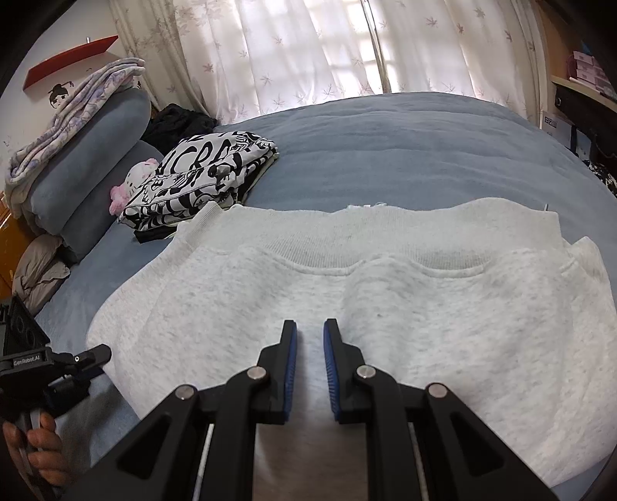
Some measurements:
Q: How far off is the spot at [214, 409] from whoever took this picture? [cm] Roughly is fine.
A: 6 centimetres
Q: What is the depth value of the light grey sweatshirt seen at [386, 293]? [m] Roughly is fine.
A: 0.14 metres
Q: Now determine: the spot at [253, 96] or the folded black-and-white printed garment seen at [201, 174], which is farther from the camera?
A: the spot at [253, 96]
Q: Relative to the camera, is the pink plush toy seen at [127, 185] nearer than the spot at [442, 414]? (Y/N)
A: N
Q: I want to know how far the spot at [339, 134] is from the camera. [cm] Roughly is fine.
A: 53 centimetres
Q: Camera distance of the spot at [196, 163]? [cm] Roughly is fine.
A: 44 centimetres
